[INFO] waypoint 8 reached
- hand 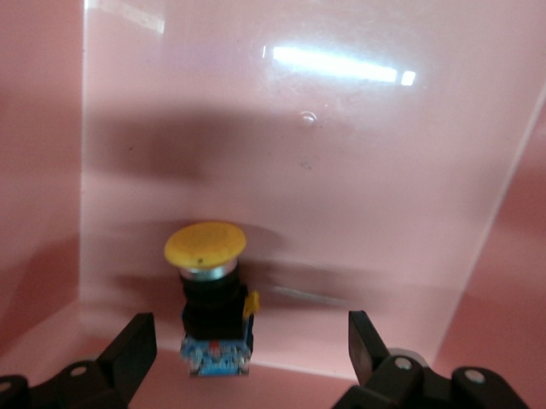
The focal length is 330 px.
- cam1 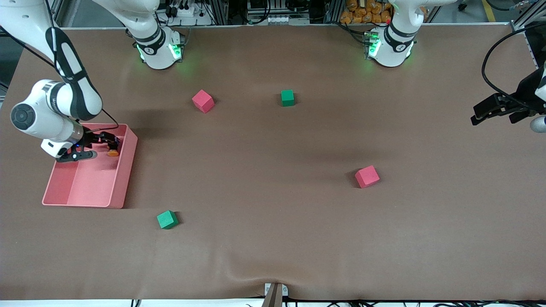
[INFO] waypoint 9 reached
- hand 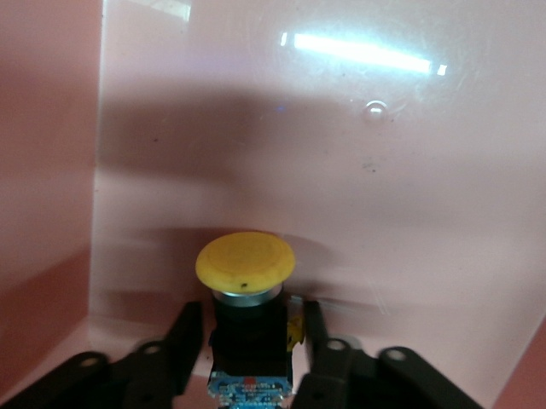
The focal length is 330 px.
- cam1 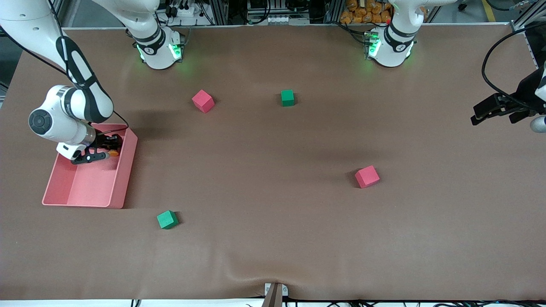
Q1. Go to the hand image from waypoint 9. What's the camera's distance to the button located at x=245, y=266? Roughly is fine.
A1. About 0.13 m from the camera.

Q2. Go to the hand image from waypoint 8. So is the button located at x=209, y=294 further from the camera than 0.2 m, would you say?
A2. No

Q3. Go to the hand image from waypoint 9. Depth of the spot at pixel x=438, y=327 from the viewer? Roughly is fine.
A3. About 0.16 m.

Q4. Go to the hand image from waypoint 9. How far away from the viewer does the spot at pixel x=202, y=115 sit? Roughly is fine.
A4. I'd estimate 0.13 m.

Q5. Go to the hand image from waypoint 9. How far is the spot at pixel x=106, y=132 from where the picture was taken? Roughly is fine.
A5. About 0.14 m from the camera.

